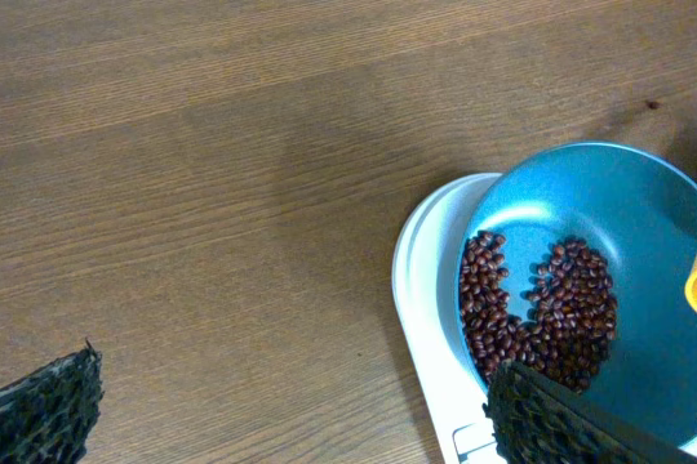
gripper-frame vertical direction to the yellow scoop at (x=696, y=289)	down
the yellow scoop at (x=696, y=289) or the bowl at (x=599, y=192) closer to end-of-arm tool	yellow scoop
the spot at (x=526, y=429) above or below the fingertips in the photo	below
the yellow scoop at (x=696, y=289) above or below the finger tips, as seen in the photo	above
